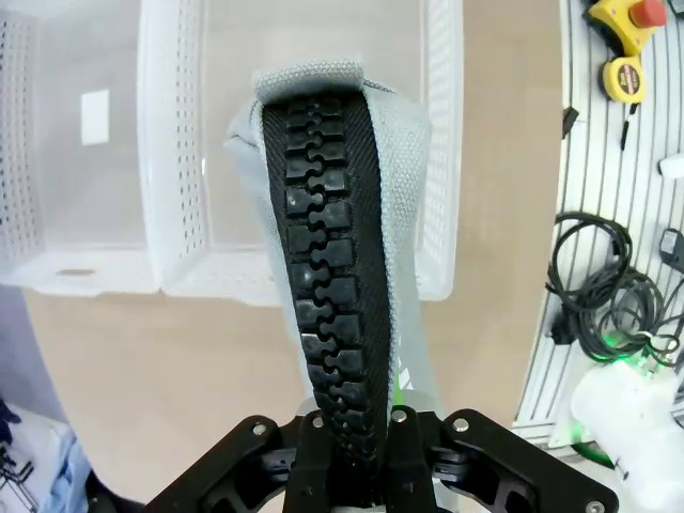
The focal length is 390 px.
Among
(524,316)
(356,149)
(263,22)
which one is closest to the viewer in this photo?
(356,149)

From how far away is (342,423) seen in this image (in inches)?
3.41

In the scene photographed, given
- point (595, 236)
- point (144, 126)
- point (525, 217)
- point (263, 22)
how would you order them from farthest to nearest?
point (595, 236)
point (525, 217)
point (263, 22)
point (144, 126)

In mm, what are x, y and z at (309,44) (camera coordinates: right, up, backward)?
(-29, 176, -278)

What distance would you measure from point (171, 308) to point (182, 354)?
54 mm

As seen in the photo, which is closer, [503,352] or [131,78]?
[131,78]

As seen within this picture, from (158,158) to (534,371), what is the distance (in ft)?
1.832

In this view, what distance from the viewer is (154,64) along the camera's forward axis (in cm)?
22.7

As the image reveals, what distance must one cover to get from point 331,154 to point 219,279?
0.231m

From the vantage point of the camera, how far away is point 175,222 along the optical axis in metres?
0.282

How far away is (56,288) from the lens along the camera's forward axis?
27.7 cm

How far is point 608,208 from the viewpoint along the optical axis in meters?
0.441

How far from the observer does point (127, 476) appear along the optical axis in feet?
1.521

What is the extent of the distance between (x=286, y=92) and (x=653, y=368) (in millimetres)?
628

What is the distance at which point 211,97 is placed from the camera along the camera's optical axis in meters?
0.294

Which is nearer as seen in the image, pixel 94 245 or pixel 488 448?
pixel 488 448

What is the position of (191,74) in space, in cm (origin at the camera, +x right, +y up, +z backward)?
(-12.5, 15.5, -27.6)

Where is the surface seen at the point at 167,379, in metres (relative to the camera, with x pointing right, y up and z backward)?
(-0.200, -0.131, -0.392)

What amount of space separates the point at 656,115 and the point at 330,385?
1.931ft

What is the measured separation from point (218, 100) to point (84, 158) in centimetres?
15.4

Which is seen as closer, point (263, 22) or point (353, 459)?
point (353, 459)

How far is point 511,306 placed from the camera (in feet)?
1.139

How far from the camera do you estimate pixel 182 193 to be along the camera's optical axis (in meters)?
0.288
